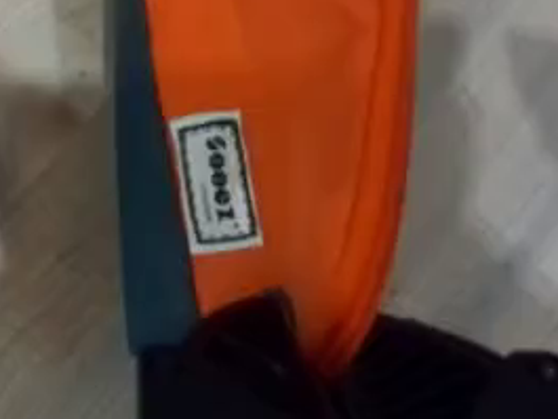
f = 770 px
**Camera-wise, the point at column 60, row 161 or the bag seen at column 279, row 49, which is closer?**
the bag seen at column 279, row 49

**Distance of the point at column 314, row 281 from the lens in centimeters? No need to be exact. Spell it out.**
eighteen centimetres

**The point at column 316, row 318 is how far from the camera in centimeters? No need to be exact. Spell it out.**
eighteen centimetres

**What's the z-distance of the point at column 186, row 41 from the camera in centimeters? No need to be exact. Spell it out.**
nineteen centimetres

**In this picture, how far from the camera is the point at column 390, row 51 in centimeters? No need to be exact. Spell it out.**
eighteen centimetres

**distance camera the point at column 194, row 146
I need it in centimeters. No need to be exact. Spell it out.**
twenty centimetres

**Depth of the point at column 365, row 38 from the viewer in centimeters? No need to be exact. Spell it out.**
eighteen centimetres

